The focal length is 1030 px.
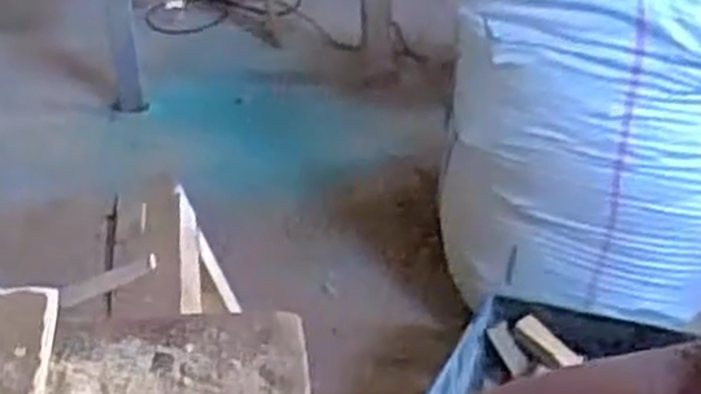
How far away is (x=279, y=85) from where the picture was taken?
222.1 centimetres

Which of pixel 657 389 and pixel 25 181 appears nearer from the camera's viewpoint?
pixel 657 389

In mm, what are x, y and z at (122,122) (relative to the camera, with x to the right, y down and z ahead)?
(-479, -155, 2114)

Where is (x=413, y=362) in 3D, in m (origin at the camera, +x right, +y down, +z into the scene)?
(0.095, 0.261, 1.690)

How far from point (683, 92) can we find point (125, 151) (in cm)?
114.6

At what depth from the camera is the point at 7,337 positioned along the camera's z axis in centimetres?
50.1

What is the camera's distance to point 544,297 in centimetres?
152.6

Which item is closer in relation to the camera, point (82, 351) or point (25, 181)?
point (82, 351)

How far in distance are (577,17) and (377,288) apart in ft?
2.140

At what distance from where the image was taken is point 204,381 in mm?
496

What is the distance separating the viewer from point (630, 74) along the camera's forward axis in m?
1.352

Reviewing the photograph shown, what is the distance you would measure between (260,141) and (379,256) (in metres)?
0.417

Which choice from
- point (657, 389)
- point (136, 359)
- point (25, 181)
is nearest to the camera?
point (657, 389)

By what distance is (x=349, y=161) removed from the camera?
2.104m

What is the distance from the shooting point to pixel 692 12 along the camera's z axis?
51.94 inches

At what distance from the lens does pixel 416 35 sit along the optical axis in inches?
88.48

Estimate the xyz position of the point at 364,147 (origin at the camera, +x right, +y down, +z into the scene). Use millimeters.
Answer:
(24, -103, 2145)

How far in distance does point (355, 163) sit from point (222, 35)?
0.507m

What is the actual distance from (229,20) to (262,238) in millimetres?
775

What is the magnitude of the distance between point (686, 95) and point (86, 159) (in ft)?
3.934

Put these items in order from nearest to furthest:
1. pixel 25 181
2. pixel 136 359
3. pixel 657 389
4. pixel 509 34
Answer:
pixel 657 389, pixel 136 359, pixel 509 34, pixel 25 181

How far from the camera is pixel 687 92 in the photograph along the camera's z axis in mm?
1372
